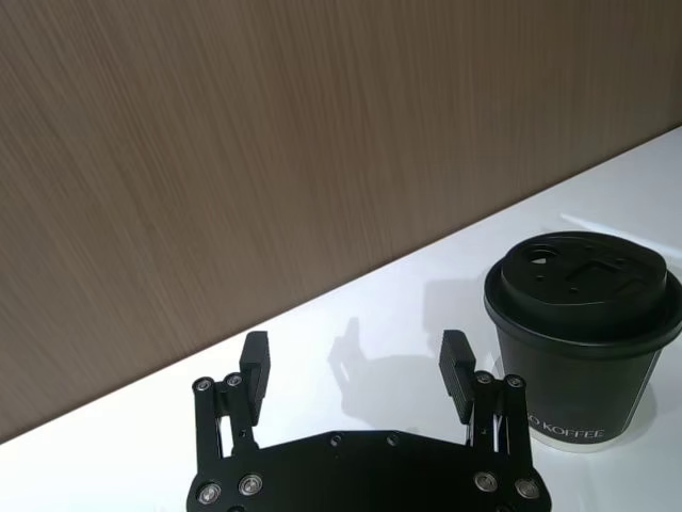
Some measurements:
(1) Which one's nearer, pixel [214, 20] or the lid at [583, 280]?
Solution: lid at [583, 280]
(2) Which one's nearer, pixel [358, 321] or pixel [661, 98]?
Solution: pixel [358, 321]
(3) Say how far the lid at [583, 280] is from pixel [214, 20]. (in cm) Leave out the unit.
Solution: 29
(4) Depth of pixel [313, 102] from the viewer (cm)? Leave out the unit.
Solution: 35
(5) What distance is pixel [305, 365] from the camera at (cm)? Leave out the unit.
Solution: 34
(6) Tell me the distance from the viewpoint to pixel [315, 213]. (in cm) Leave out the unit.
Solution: 39
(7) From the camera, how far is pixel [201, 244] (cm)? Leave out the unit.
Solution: 35
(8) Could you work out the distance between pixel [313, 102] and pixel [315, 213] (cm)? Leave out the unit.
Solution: 10
